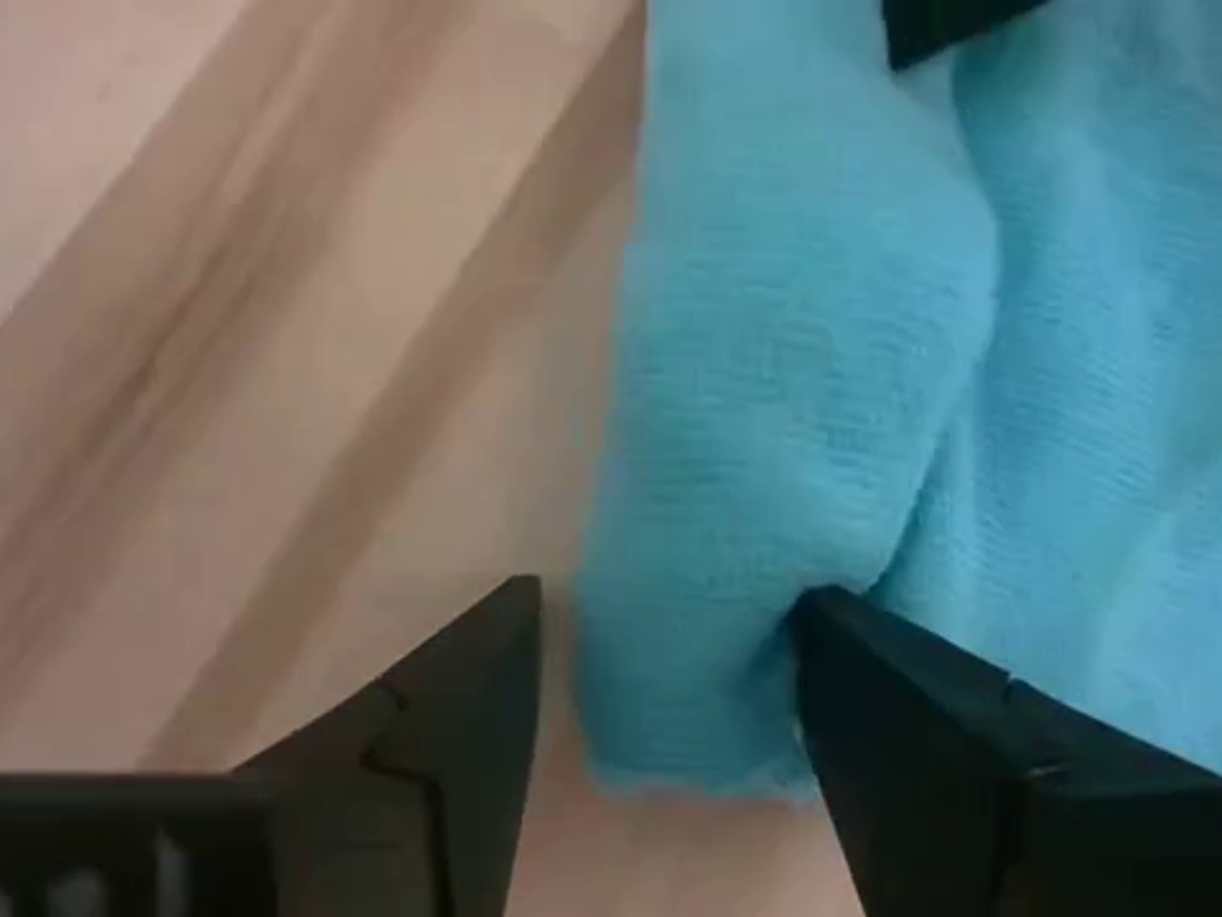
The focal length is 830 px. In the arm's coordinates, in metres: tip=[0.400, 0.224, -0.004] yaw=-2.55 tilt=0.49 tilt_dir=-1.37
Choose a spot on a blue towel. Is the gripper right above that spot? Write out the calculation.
Blue towel: at (1009, 322)
Spot straight below the gripper: (662, 602)
Gap right in the picture: about 0.053 m
Gap up in the picture: about 0.041 m
Picture right, in the arm's axes = (cos(yaw), sin(yaw)) = (cos(-2.55), sin(-2.55)) = (-0.830, -0.558)
Picture up, in the arm's axes = (-sin(yaw), cos(yaw)) = (0.558, -0.830)
Move = gap right * picture right + gap up * picture up = 0.053 * (-0.830, -0.558) + 0.041 * (0.558, -0.830) = (-0.021, -0.064) m
Goal = tip + move = (0.400, 0.224) + (-0.021, -0.064) = (0.379, 0.160) m
Distance to move = sqrt((-0.021)^2 + (-0.064)^2) = 0.067 m
Lined up (within 0.02 m)? 0.067 >= 0.02, so no
